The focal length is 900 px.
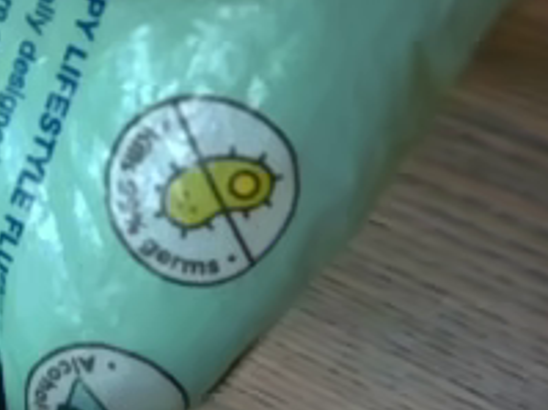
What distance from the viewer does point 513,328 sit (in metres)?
0.195

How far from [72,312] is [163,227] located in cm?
1.0

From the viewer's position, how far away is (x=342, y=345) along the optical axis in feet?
0.687

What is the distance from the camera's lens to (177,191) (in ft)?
0.217

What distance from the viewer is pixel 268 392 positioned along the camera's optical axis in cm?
22.2

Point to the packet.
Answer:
(83, 70)

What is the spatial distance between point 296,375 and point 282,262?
150mm

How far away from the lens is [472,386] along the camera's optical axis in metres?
0.203

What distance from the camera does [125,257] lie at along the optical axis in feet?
0.224

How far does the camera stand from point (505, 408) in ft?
0.664

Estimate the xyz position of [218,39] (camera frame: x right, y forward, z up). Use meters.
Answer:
(-0.004, 0.063, 0.012)

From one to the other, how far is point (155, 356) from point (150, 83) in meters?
0.022

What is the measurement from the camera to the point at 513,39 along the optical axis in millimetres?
172

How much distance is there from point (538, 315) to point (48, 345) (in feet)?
0.457

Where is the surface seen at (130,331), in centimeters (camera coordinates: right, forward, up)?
(-1.1, 7.0, -1.0)
